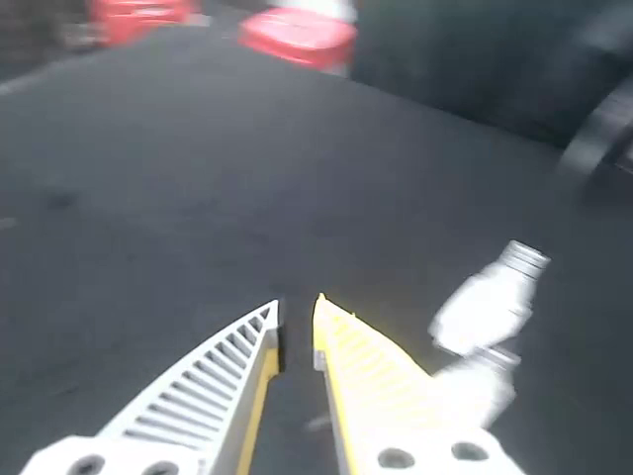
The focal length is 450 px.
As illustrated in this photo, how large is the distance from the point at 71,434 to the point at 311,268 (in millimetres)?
162

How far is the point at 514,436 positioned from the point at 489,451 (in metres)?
0.19

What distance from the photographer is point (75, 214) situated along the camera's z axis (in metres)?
0.32

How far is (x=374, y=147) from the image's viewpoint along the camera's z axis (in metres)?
0.41

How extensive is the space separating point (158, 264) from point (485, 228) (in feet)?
0.79

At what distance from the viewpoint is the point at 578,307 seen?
0.990 ft

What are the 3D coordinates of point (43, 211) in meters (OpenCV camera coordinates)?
(-0.198, -0.020, 0.326)

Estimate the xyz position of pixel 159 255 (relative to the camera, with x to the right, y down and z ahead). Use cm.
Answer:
(-10.5, 1.1, 30.1)

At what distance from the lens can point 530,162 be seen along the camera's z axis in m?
0.41

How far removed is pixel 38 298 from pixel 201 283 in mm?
97

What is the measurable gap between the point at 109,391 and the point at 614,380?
0.949 feet

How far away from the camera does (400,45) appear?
500mm

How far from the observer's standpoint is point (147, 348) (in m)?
0.26

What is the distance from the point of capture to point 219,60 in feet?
1.66

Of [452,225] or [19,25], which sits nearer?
[452,225]

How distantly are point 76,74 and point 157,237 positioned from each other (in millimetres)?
268

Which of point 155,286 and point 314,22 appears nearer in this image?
point 155,286

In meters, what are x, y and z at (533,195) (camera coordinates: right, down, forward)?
(0.183, -0.037, 0.378)

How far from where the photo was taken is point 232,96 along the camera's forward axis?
17.90 inches

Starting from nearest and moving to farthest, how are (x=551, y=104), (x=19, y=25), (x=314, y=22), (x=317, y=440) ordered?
(x=317, y=440) < (x=551, y=104) < (x=314, y=22) < (x=19, y=25)

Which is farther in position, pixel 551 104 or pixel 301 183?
pixel 551 104

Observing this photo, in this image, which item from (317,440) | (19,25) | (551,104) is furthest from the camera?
(19,25)

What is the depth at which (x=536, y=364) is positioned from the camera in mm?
270
